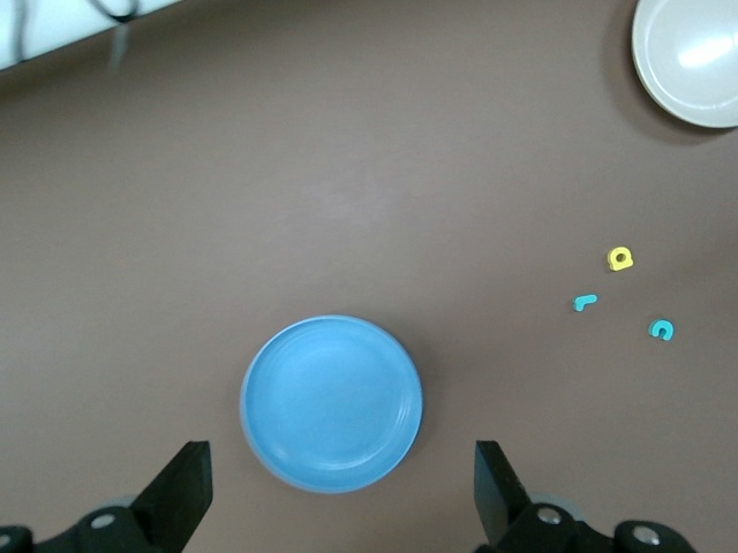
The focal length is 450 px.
> Along the viewing direction, how far away is point 703,281? Round it.
about 52 cm
> Looking at this photo, what's the depth of the blue plate @ 331,402? Round it.
about 51 cm
> Quick one: depth of point 97,392? Round it.
about 51 cm
> how far point 490,401 from the blue plate @ 331,402
Round it.
about 18 cm
